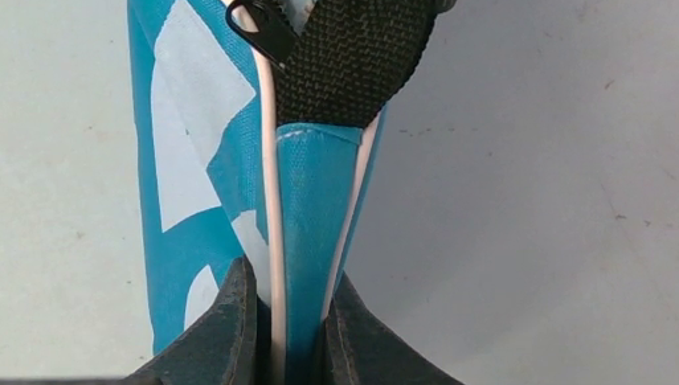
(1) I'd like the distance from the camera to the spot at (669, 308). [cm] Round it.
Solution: 38
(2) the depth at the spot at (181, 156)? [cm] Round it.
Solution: 18
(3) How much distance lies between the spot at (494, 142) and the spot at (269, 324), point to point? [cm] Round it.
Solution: 29
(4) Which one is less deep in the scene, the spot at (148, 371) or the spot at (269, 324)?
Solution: spot at (148, 371)
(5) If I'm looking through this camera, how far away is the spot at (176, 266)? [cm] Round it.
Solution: 18
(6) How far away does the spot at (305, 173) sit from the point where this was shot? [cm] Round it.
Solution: 10
